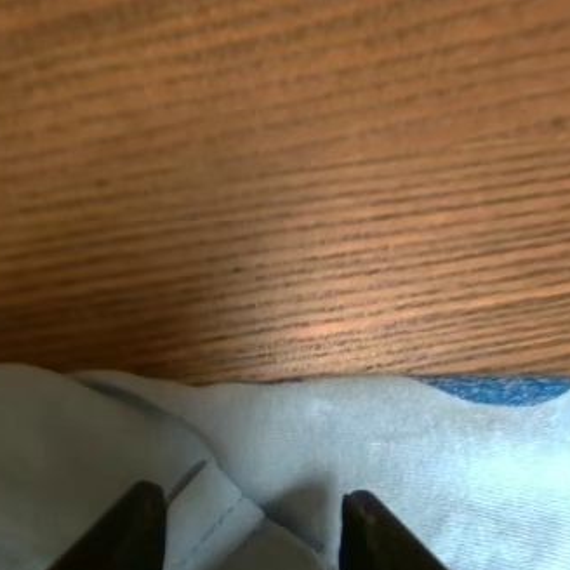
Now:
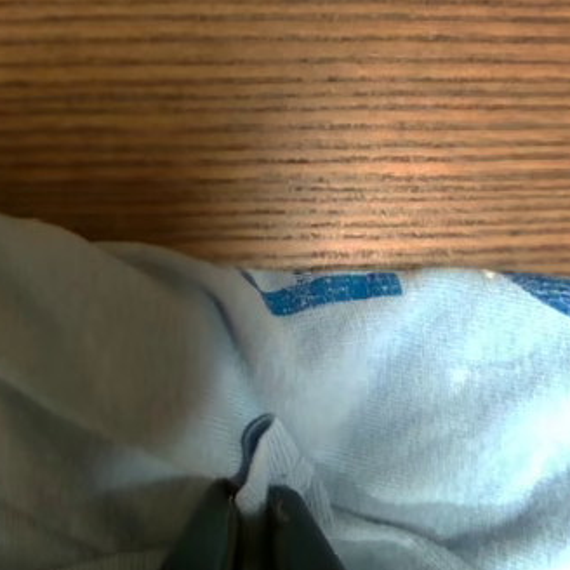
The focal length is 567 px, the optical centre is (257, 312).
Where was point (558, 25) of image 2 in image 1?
[411, 201]
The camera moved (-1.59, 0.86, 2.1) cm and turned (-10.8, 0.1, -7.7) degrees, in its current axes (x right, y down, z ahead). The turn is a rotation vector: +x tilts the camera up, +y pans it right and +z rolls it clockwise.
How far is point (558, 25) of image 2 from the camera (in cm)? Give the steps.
Same point in image 1: (411, 201)
Lens distortion: small
Without the rotation = (411, 201) rotated by (10.8, -0.1, 7.7) degrees = (440, 108)
Disparity in x = 440 - 558 = -118 px
Pixels from centre = 440 - 257 = 183 px
Depth = (focal length * move right - pixels from centre * move ahead) / disparity = (567 * (-1.59) - 183 * 2.1) / (-118) = (-901.53 - 384.3) / (-118) = -1285.83 / (-118) = 10.9 cm
